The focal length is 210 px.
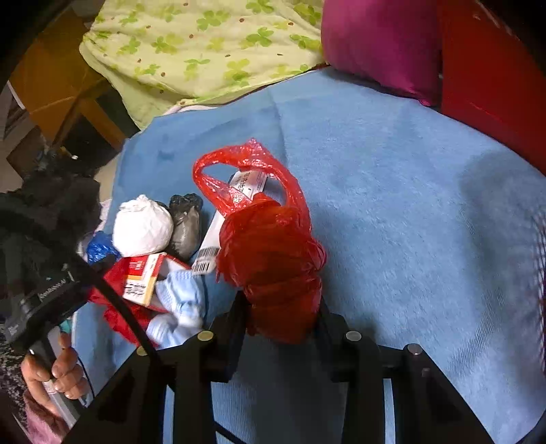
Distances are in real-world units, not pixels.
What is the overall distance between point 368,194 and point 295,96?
0.938 feet

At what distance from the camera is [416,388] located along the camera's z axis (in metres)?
0.045

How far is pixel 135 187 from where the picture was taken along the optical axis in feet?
1.405

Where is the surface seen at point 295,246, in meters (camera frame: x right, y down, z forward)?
(0.008, 0.003, 0.090)

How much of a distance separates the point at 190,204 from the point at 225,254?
0.143 meters

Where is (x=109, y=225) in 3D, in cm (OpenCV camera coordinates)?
(-41.9, -3.6, 40.3)

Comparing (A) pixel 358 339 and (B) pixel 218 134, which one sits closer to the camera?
(A) pixel 358 339

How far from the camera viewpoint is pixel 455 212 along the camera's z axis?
0.391ft

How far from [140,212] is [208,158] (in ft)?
0.271

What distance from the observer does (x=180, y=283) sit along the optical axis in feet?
0.515

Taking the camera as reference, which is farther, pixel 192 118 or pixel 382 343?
pixel 192 118

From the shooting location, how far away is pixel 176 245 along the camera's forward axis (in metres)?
0.185

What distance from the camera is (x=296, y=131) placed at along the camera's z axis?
23.9 centimetres

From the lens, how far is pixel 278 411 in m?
0.101

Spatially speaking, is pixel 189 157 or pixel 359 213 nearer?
pixel 359 213

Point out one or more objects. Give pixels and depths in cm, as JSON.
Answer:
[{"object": "red bag", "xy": [273, 263], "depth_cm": 8.8}]

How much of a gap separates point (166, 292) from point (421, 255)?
19.5 centimetres

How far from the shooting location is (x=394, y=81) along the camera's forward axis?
0.665ft
